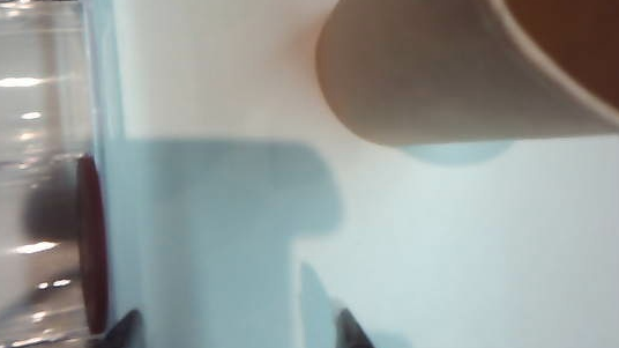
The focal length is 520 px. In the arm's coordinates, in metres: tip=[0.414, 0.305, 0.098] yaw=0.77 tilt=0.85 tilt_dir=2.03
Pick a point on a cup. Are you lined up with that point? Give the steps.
Cup: at (492, 19)
Where the gripper would land if lowered vertically: (197, 286)
Offset right in the picture ≈ 0.024 m
Offset up in the picture ≈ 0.044 m
Picture right, in the arm's axes = (cos(yaw), sin(yaw)) = (cos(0.77), sin(0.77)) = (0.718, 0.696)
Picture up, in the arm's axes = (-sin(yaw), cos(yaw)) = (-0.696, 0.718)
Move = offset right × picture right + offset up × picture up = 0.024 × (0.718, 0.696) + 0.044 × (-0.696, 0.718) = (-0.013, 0.048) m
Goal = tip + move = (0.414, 0.305) + (-0.013, 0.048) = (0.401, 0.353) m
Distance to move = √((-0.013)² + 0.048²) = 0.050 m
Lined up (within 0.02 m)? 0.050 ≥ 0.02, so no
